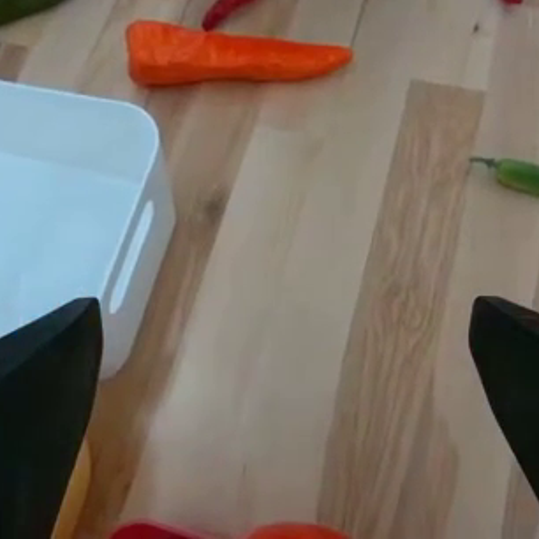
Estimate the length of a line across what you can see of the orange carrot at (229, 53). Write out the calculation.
Real size ~ 14.0 cm
Endpoints: (129, 53), (351, 53)
Apparent size = 351 - 129 = 222 px
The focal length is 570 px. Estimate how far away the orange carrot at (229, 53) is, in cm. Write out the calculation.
Distance from the camera = focal length * real size / apparent size = 570 * 14.0 / 222 = 35.9 cm
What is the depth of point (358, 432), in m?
0.290
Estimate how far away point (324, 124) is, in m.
0.360
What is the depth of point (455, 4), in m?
0.383
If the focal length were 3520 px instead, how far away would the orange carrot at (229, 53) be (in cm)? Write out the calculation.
Distance from the camera = focal length * real size / apparent size = 3520 * 14.0 / 222 = 222.0 cm
